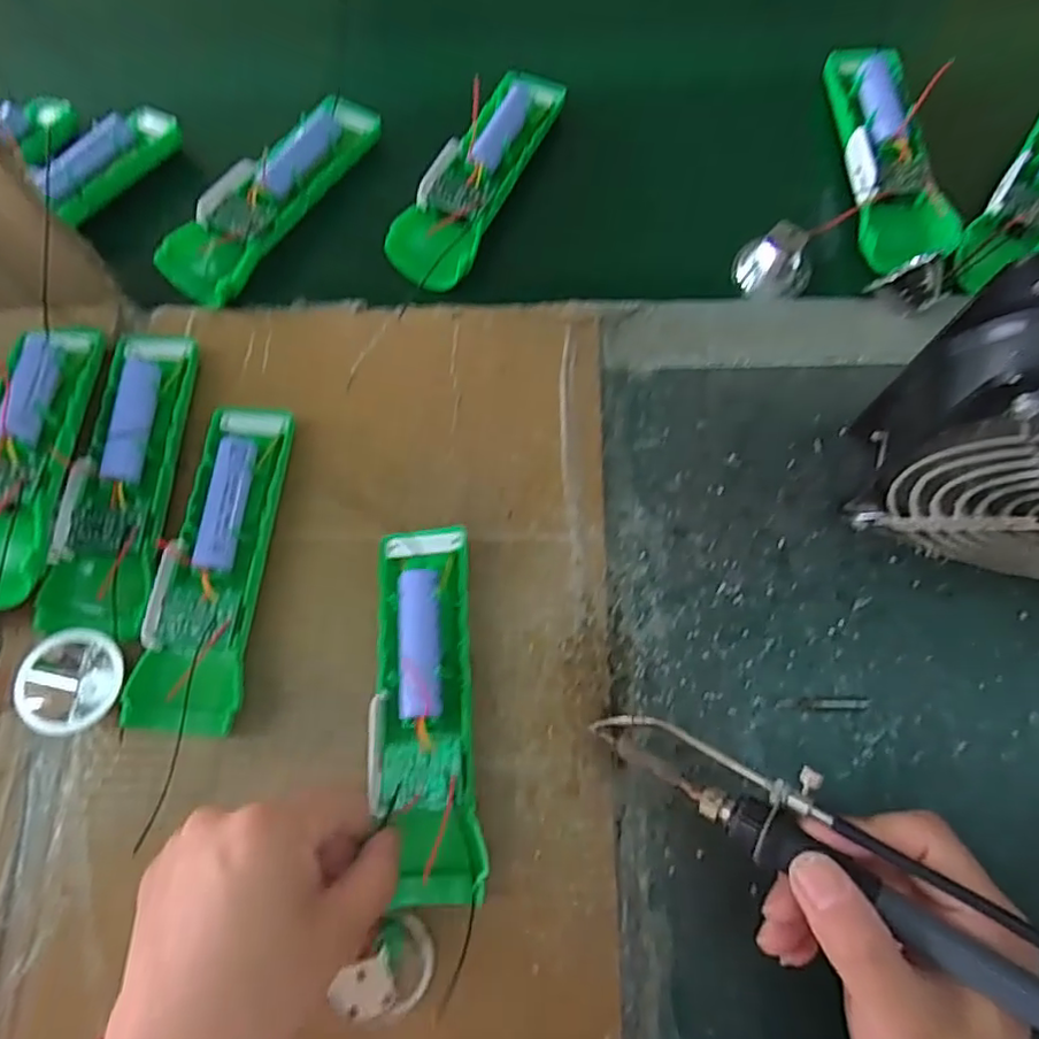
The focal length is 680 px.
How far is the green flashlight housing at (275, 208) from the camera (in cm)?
41.2
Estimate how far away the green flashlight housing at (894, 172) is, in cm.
39.6
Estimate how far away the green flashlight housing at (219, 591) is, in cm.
32.7
